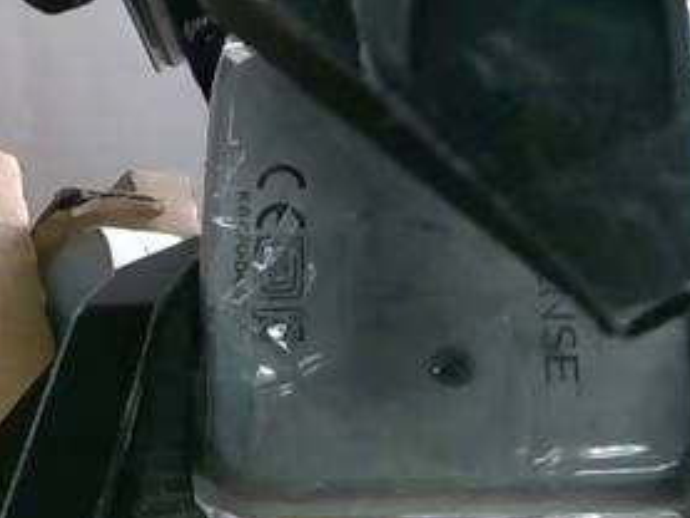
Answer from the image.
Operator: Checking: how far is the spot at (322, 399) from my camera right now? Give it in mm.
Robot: That's 81 mm.
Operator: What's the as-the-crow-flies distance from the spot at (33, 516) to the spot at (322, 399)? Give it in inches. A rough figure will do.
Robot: About 1 in apart.
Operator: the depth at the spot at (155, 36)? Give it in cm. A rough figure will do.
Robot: The camera is 14 cm from the spot at (155, 36).
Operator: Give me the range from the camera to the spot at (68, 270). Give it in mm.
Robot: Roughly 196 mm.
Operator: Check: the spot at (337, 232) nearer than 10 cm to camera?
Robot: yes
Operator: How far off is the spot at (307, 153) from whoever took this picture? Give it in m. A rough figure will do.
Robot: It's about 0.09 m away.
